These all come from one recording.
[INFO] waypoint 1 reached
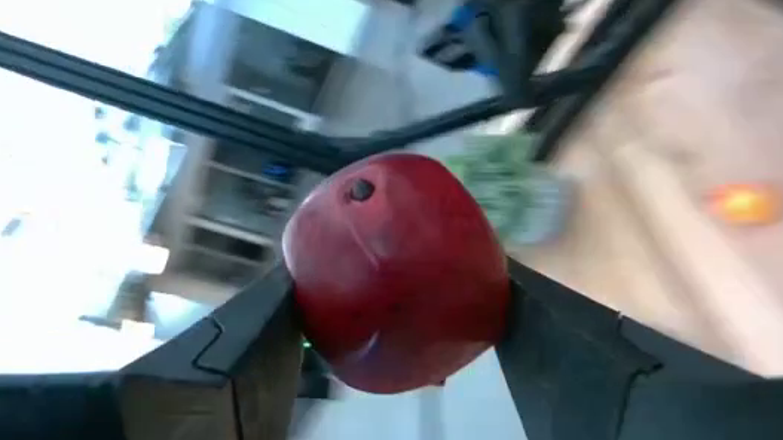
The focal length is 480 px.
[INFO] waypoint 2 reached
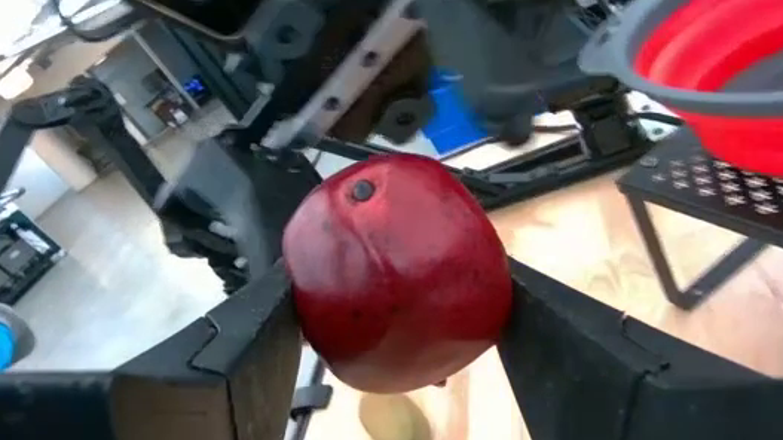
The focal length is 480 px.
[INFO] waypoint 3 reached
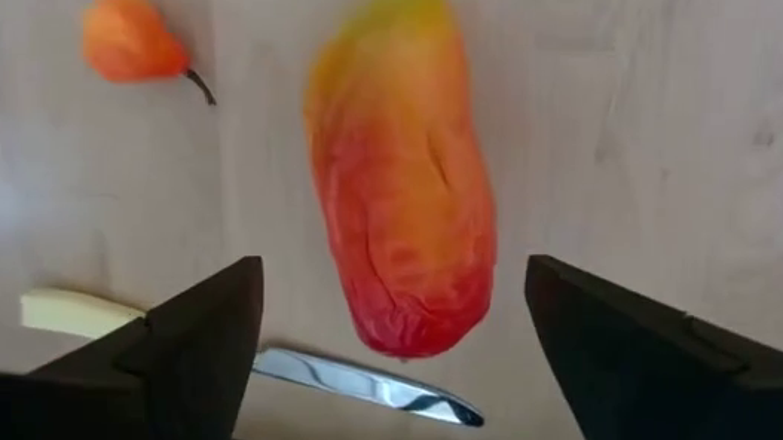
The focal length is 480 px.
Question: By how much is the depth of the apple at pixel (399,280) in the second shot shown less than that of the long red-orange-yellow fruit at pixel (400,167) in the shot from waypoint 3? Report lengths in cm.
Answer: 5.4 cm.

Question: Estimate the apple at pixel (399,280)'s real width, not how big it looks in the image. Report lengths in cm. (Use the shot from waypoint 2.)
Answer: About 4.0 cm.

